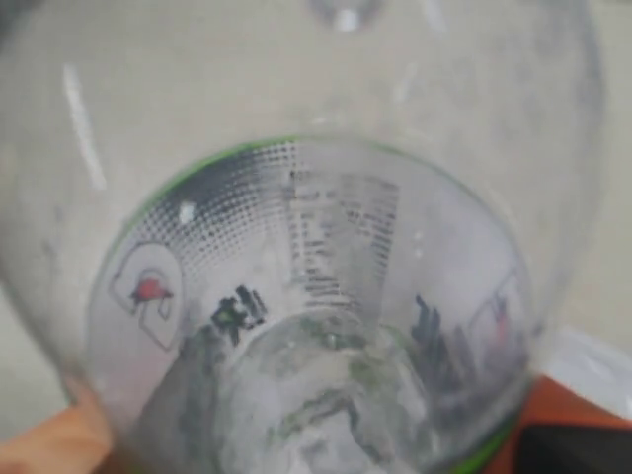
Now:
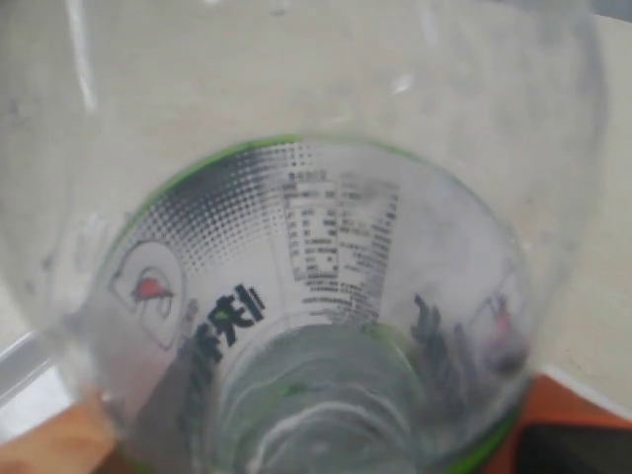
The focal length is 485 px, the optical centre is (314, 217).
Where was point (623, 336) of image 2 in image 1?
[603, 305]
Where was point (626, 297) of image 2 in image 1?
[604, 278]
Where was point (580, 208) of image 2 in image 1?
[567, 213]
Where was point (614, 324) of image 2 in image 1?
[597, 298]
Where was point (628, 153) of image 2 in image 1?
[599, 161]
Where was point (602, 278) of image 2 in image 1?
[587, 266]
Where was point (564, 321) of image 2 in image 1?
[564, 301]
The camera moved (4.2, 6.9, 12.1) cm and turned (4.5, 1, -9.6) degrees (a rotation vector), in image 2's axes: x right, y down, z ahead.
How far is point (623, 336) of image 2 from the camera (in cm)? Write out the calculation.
Same point in image 1: (603, 305)
Lens distortion: small
Corrected for the turn = (603, 305) rotated by (-4.5, -1, 9.6) degrees = (576, 391)
Shift in y = 391 - 336 = 55 px
Pixels from centre = 391 - 217 = 174 px
Depth = (focal length * move down - pixels from centre * move ahead) / shift = (485 * 6.9 - 174 * 12.1) / 55 = (3346.5 - 2105.4) / 55 = 1241.1 / 55 = 22.6 cm
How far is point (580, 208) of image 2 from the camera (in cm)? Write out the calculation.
Same point in image 1: (567, 213)
Lens distortion: small
Corrected for the turn = (567, 213) rotated by (-4.5, -1, 9.6) degrees = (552, 292)
Shift in y = 292 - 208 = 84 px
Pixels from centre = 292 - 217 = 75 px
Depth = (focal length * move down - pixels from centre * move ahead) / shift = (485 * 6.9 - 75 * 12.1) / 84 = (3346.5 - 907.5) / 84 = 2439 / 84 = 29.0 cm
